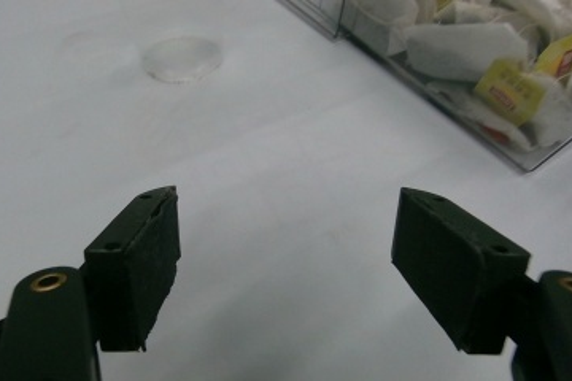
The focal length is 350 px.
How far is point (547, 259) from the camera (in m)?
0.142
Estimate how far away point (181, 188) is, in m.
0.158
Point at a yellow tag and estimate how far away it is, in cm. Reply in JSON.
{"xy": [506, 89], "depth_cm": 15.6}
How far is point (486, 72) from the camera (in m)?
0.159
